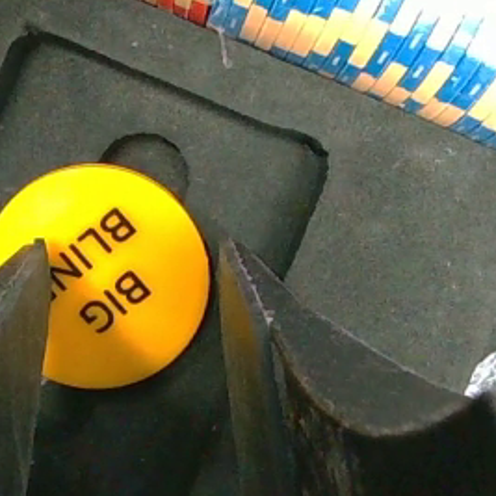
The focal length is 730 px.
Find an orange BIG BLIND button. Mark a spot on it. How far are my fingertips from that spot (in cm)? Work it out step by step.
Where the fingertips would meet: at (134, 262), depth ≈ 14.9 cm
Orange BIG BLIND button: at (129, 262), depth ≈ 15.2 cm
Forward = object depth - fingertip depth = 15.2 - 14.9 = 0.3 cm
Right of the fingertips ≈ -0.1 cm
Down from the fingertips ≈ 0.1 cm
Straight-line distance = sqrt(forward^2 + right^2 + down^2) = sqrt(0.3^2 + (-0.1)^2 + 0.1^2) = 0.3 cm
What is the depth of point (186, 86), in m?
0.144
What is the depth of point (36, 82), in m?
0.159
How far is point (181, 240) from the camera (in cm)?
15.2
